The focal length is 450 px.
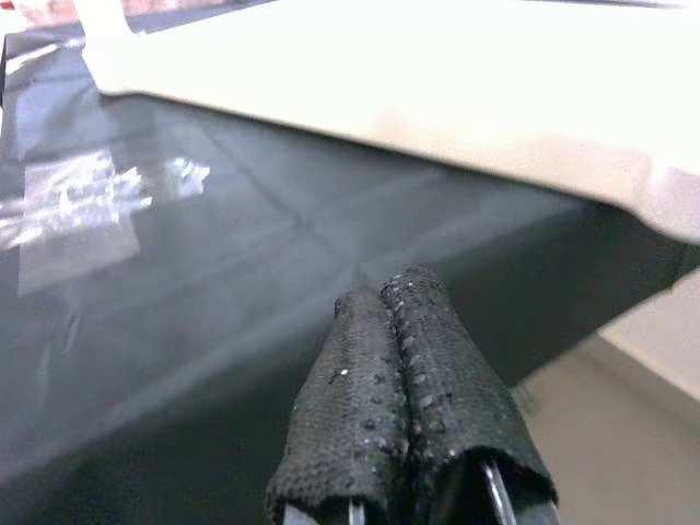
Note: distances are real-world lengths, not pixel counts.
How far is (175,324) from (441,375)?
177 mm

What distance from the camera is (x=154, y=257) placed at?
0.824ft

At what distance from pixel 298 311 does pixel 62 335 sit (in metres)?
0.109

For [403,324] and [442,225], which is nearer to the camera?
[403,324]

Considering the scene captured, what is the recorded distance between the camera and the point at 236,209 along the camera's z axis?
28.7 cm

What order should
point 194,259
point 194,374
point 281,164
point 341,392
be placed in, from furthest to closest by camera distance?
point 281,164 > point 194,259 > point 194,374 > point 341,392

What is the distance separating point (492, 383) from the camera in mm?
63

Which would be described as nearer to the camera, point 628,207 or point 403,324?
point 403,324

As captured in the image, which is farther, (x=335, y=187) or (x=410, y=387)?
(x=335, y=187)

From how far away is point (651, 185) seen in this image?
25.5 cm

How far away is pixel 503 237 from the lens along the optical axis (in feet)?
0.849

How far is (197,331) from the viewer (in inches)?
8.12

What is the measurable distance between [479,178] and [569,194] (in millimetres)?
57

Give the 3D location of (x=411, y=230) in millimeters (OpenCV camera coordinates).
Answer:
(35, -19, 264)

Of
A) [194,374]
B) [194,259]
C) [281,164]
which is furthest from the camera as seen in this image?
[281,164]

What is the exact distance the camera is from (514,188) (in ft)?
0.967

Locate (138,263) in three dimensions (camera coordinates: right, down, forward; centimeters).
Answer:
(-11.8, 0.0, 24.7)

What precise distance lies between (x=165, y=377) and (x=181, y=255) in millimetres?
85

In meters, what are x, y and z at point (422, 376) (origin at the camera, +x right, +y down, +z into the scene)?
(0.010, 0.016, 0.063)

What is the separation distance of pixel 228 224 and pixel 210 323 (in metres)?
0.083

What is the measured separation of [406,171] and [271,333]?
165mm

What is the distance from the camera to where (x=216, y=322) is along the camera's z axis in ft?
0.692

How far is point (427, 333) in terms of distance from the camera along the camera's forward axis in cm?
7.0
